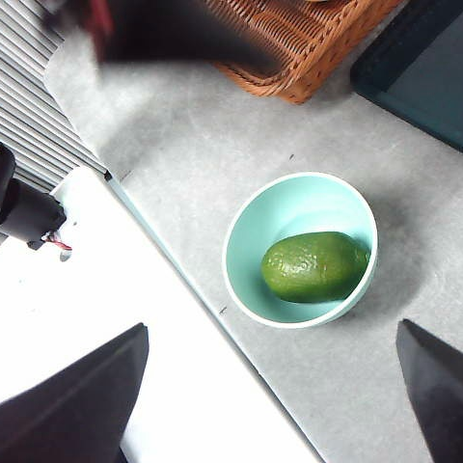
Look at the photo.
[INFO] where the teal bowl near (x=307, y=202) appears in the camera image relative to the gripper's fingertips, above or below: above
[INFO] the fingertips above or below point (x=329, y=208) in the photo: below
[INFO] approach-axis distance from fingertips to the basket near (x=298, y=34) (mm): 402
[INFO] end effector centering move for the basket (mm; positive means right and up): (27, 98)
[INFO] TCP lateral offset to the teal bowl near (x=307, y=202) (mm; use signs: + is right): 28
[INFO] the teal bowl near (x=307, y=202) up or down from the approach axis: down
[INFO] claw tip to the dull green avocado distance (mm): 189
